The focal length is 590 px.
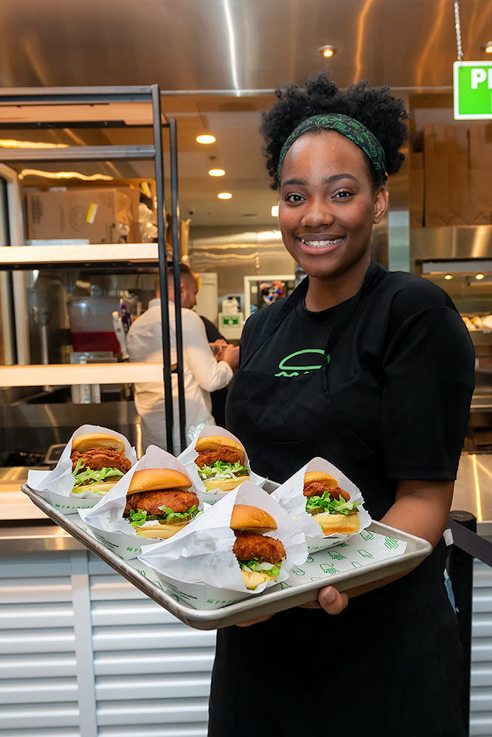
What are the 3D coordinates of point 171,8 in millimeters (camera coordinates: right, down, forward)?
(-380, -1839, 3021)

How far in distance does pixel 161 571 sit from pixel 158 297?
11.1ft

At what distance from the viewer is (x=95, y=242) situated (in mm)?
2861

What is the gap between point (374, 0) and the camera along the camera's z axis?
301 centimetres

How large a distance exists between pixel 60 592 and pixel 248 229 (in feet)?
23.4

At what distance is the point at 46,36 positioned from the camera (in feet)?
10.8

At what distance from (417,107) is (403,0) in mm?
1934

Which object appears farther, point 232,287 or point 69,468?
point 232,287

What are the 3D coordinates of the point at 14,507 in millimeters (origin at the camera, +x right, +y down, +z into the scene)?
(-798, 479, 2039)

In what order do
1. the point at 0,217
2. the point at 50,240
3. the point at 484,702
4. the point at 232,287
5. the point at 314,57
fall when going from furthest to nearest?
the point at 232,287, the point at 0,217, the point at 314,57, the point at 50,240, the point at 484,702

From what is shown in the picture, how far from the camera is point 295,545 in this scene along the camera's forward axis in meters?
1.04

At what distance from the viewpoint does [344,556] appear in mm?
1107

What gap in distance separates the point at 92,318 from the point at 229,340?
3948mm

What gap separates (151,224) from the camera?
3320mm

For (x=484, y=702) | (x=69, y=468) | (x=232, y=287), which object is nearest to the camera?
(x=69, y=468)

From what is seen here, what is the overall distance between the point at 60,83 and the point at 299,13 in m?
1.76

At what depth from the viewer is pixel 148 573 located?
106cm

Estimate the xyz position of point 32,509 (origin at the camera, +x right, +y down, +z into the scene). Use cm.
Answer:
(-73, 48, 203)

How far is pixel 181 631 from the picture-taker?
6.71 feet

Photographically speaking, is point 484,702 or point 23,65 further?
point 23,65

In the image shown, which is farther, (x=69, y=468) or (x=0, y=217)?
(x=0, y=217)

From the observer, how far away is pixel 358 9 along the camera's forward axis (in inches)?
121

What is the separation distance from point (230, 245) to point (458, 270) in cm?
425
